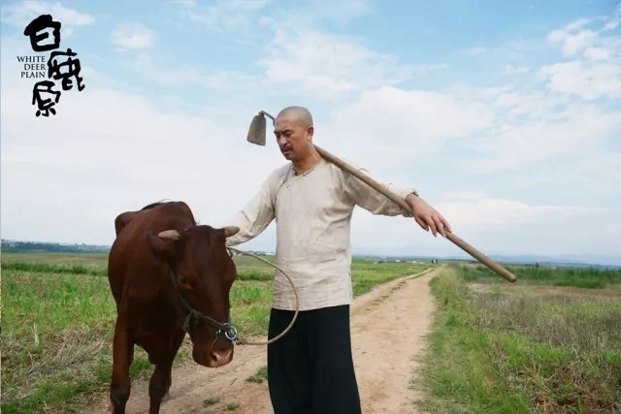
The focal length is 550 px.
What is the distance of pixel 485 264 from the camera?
299cm

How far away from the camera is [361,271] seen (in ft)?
151

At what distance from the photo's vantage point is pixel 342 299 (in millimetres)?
3234

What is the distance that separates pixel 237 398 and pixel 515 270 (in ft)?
185

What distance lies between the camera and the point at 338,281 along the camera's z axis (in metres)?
3.24

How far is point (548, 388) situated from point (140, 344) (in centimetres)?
470

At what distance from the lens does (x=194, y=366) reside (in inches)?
274

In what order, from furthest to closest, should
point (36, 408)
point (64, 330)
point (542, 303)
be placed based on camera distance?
point (542, 303) > point (64, 330) > point (36, 408)

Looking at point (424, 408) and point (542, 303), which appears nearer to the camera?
point (424, 408)

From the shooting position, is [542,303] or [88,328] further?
[542,303]

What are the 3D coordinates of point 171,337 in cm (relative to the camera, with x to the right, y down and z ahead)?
(-105, 99, 412)

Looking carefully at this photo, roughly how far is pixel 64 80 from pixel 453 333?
810 centimetres

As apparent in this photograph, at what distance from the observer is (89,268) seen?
29.1 metres

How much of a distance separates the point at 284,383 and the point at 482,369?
4.29m

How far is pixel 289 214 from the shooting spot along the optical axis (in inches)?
132

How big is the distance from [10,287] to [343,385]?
1442cm

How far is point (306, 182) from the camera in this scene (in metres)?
3.34

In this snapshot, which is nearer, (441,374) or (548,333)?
(441,374)

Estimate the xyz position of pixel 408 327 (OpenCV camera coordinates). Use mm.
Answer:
(2062, 2544, 11562)

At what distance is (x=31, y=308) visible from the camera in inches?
380

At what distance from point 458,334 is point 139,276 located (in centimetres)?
789

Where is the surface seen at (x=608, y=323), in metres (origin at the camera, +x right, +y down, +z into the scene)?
(6.96, 2.72, 12.77)

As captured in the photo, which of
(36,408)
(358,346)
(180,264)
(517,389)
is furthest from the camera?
(358,346)
